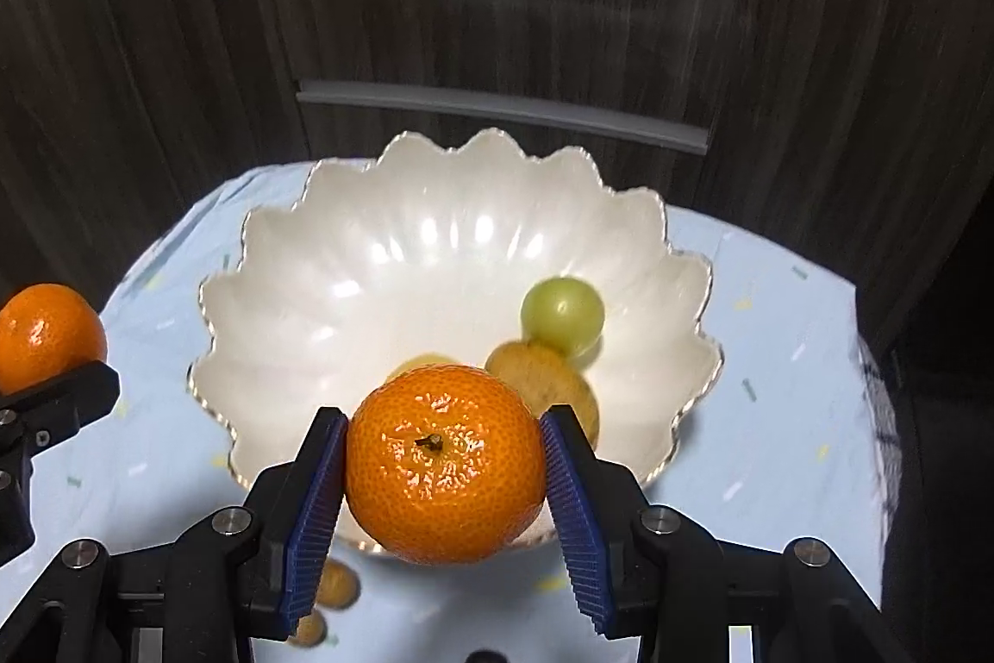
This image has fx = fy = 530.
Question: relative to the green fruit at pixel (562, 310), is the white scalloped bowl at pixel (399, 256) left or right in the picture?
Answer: left

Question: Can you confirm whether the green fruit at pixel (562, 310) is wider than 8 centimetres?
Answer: no

